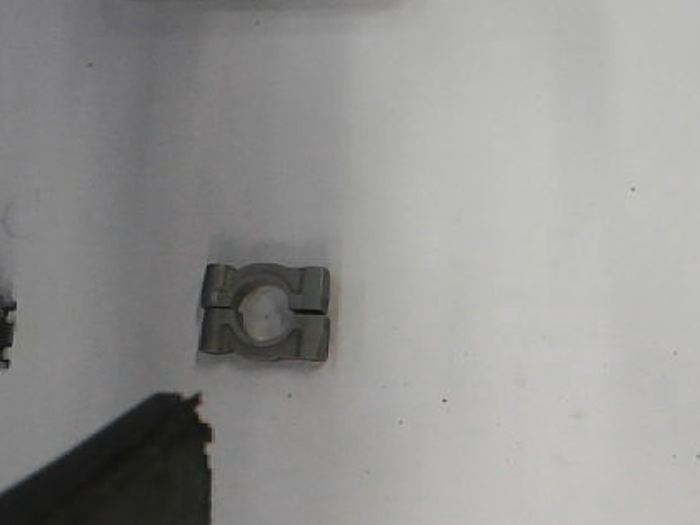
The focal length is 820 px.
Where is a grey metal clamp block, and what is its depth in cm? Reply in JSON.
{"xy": [304, 332], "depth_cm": 33.5}
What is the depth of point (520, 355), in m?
0.34
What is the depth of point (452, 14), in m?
0.38
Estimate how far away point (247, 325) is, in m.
0.35
